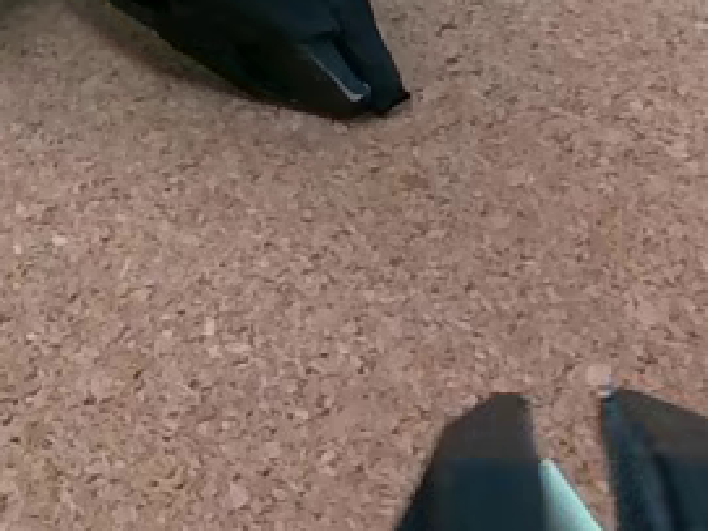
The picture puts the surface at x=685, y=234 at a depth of 13.6 cm.
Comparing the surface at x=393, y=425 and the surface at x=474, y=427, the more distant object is the surface at x=393, y=425.
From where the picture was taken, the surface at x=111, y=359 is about 13.5 cm away.
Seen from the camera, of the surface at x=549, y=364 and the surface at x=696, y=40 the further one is the surface at x=696, y=40.
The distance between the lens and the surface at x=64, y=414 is 13.0 cm.
